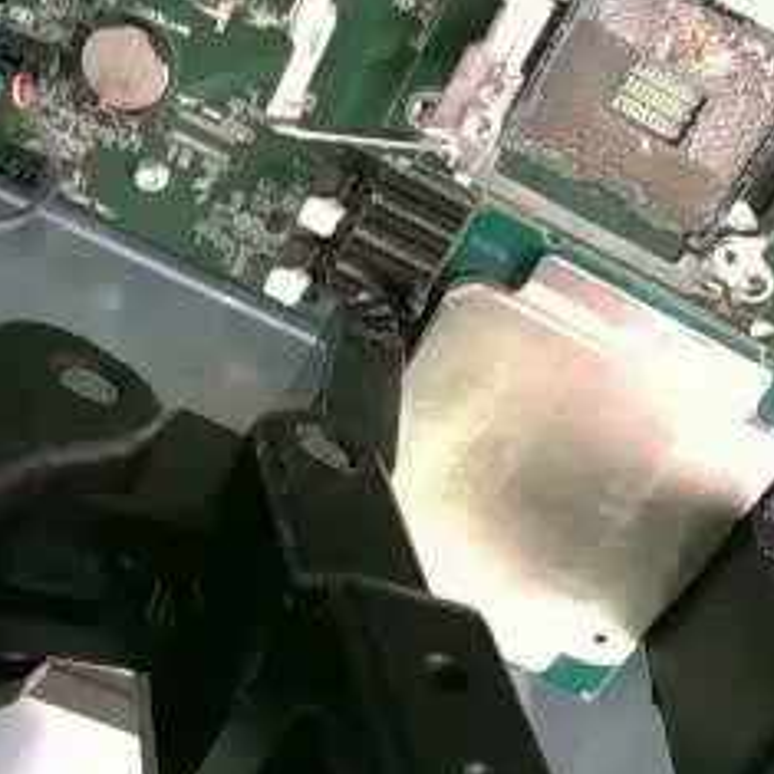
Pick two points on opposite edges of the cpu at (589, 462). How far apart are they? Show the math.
Physical span ≈ 4.1 cm
Edges: (430, 331), (707, 559)
Span in pixels = √((707 − 430)² + (559 − 331)²) = 359 px
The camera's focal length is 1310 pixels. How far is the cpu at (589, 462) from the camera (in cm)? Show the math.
Depth = focal length × physical span / span in pixels = 1310 × 4.1 / 359 = 15.0 cm
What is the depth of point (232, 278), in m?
0.34
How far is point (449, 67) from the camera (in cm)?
30.3
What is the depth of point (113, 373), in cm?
10.8
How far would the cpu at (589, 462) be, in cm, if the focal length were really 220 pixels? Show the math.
Depth = focal length × physical span / span in pixels = 220 × 4.1 / 359 = 2.5 cm
